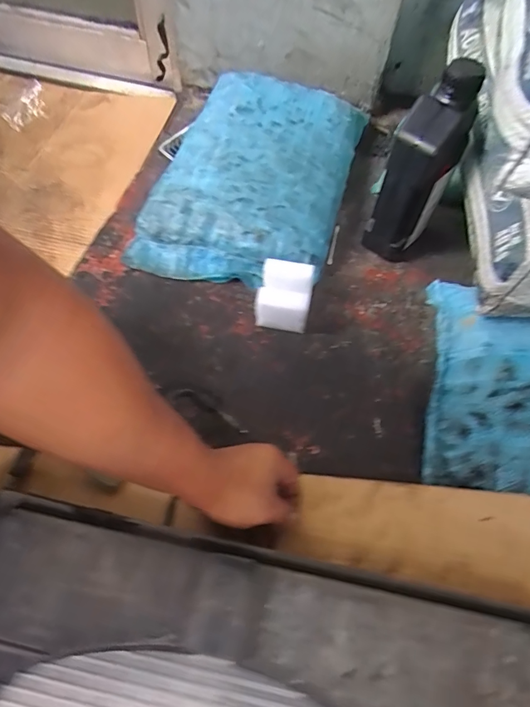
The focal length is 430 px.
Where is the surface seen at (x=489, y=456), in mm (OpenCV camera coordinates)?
(233, 107, 451)

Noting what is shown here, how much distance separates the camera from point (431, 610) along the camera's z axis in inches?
14.34

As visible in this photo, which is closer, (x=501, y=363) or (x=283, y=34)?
(x=501, y=363)

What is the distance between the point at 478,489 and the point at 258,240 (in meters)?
0.400

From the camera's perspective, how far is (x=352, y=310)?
60.1cm

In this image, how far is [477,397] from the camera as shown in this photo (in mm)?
472

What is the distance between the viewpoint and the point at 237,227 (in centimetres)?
59.1

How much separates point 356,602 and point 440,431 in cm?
21.3

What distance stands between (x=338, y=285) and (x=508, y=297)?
9.02 inches

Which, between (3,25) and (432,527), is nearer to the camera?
(432,527)

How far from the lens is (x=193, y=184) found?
2.045ft

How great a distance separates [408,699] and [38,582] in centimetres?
31.1

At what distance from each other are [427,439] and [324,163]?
418 mm

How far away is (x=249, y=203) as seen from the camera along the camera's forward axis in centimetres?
60.0

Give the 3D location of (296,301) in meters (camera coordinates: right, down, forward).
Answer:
(0.038, -0.063, 0.522)

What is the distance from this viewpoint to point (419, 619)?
1.177ft

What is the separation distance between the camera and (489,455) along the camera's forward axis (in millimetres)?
451

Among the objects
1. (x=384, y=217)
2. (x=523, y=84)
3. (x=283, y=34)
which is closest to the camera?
(x=523, y=84)

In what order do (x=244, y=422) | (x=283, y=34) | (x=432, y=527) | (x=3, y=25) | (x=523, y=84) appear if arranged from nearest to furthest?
(x=523, y=84) < (x=432, y=527) < (x=244, y=422) < (x=283, y=34) < (x=3, y=25)

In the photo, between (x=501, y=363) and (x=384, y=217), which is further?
(x=384, y=217)

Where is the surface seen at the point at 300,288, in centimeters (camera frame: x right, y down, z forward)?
(4.5, -8.2, 54.2)

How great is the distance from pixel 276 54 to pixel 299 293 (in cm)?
47.3

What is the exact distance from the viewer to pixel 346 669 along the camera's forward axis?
0.340 m
